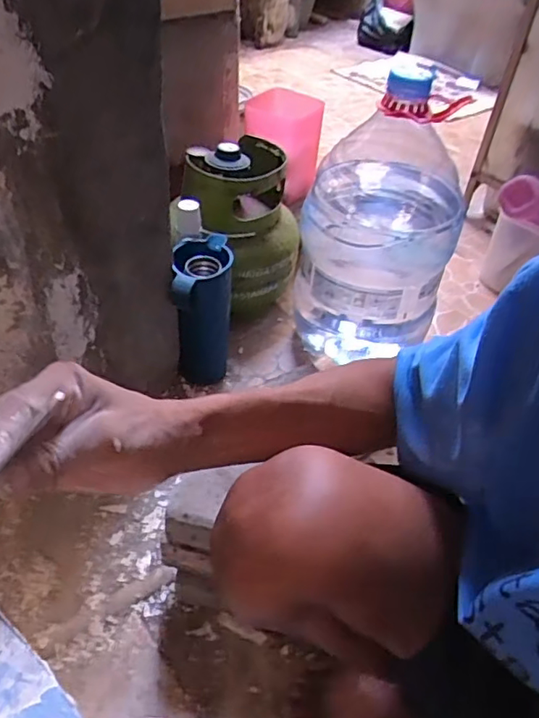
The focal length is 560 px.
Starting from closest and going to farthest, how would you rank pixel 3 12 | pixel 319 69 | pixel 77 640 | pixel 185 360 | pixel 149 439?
pixel 149 439, pixel 3 12, pixel 77 640, pixel 185 360, pixel 319 69

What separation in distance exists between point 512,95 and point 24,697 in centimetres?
131.7

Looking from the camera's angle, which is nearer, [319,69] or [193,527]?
[193,527]

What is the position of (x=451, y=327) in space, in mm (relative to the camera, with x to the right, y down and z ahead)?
(371, -64, 1146)

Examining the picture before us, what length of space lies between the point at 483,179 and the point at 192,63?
0.732 meters

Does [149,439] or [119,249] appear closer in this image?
[149,439]

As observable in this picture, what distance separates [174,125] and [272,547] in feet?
3.421

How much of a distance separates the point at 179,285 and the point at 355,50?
2.064m

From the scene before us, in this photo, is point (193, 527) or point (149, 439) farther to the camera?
point (193, 527)

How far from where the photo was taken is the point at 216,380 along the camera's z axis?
948mm

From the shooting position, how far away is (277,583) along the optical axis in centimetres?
31.6

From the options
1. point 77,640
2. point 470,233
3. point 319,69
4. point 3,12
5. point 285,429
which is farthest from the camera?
point 319,69

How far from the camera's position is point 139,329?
2.588 feet

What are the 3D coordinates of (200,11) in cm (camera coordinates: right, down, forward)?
(-12.6, -63.5, 102.7)

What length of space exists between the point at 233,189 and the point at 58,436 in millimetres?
651

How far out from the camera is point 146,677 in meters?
0.629

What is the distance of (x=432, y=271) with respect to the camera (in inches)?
33.81

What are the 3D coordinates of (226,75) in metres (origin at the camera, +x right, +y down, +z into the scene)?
(-0.084, -0.551, 1.095)

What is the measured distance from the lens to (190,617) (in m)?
0.683

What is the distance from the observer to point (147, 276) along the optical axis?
74.3cm

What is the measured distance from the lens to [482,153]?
127.9 cm

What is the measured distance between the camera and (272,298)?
103.1 centimetres

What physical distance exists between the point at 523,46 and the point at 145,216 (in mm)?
904
